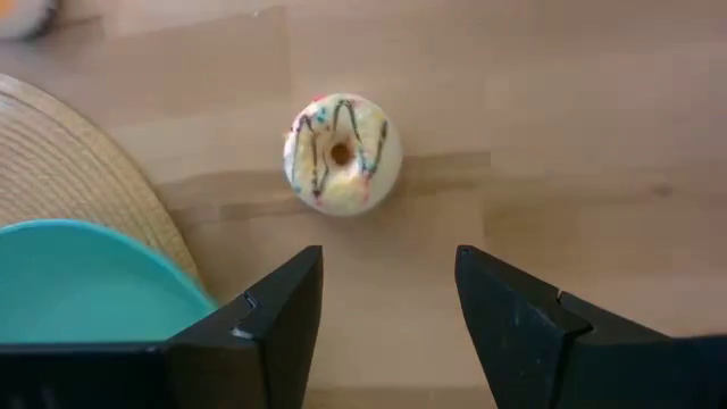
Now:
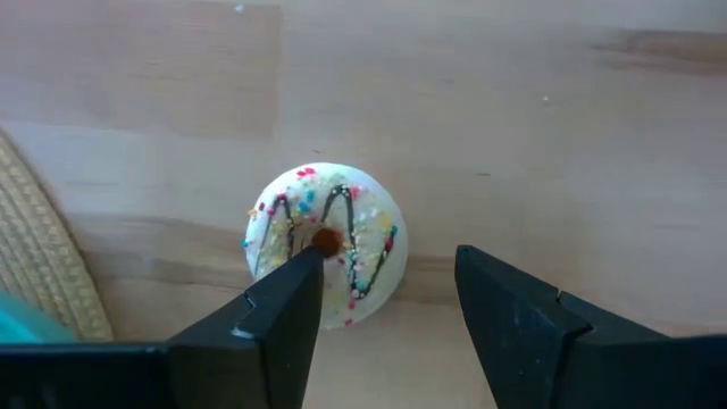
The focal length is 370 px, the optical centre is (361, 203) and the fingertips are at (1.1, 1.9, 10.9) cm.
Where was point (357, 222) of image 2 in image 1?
[358, 121]
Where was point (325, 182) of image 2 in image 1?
[332, 99]
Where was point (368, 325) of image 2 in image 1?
[379, 217]
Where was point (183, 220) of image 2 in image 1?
[237, 170]
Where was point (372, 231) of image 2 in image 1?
[369, 124]
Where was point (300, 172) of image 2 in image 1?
[314, 99]
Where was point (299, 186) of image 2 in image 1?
[314, 106]
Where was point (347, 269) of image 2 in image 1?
[358, 160]
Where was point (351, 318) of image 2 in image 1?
[368, 194]
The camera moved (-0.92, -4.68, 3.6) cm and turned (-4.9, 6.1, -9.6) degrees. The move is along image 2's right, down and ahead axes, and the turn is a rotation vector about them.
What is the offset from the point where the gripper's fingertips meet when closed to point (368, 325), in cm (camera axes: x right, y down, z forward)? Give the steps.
In image 1: (379, 217)
Lens distortion: small
Without the rotation = (379, 217) rotated by (4.9, -6.1, 9.6) degrees = (340, 185)
Shift in y = 185 − 325 = -140 px
Pixels from centre = 185 − 203 = -18 px
Depth = (focal length × move down − pixels from centre × move ahead) ÷ shift = (370 × (-4.68) − (-18) × 3.6) ÷ (-140) = (-1731.6 − (-64.8)) ÷ (-140) = -1666.8 ÷ (-140) = 11.9 cm
Right of the camera = (x − centre x) × depth ÷ focal length = (368 − 361) × 11.9 ÷ 370 = 0.2 cm
Down from the camera = (y − centre y) × depth ÷ focal length = (325 − 203) × 11.9 ÷ 370 = 3.9 cm
From the fingertips = (right, down, depth) − fingertips = (0.2, 3.9, 11.9) − (1.1, 1.9, 10.9) = (-0.9, 2.0, 1.0) cm
Would closing now pinch that exact spot? no
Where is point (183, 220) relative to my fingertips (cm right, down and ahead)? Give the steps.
In image 1: (237, 170)
Lens distortion: small
Without the rotation = (237, 170) rotated by (4.9, -6.1, 9.6) degrees = (200, 111)
Shift in y = 111 − 220 = -109 px
Pixels from centre = 111 − 203 = -92 px
Depth = (focal length × move down − pixels from centre × move ahead) ÷ shift = (370 × (-4.68) − (-92) × 3.6) ÷ (-109) = (-1731.6 − (-331.2)) ÷ (-109) = -1400.4 ÷ (-109) = 12.8 cm
Right of the camera = (x − centre x) × depth ÷ focal length = (183 − 361) × 12.8 ÷ 370 = -6.2 cm
Down from the camera = (y − centre y) × depth ÷ focal length = (220 − 203) × 12.8 ÷ 370 = 0.6 cm
From the fingertips = (right, down, depth) − fingertips = (-6.2, 0.6, 12.8) − (1.1, 1.9, 10.9) = (-7.3, -1.3, 1.9) cm
Would closing now pinch that exact spot? no
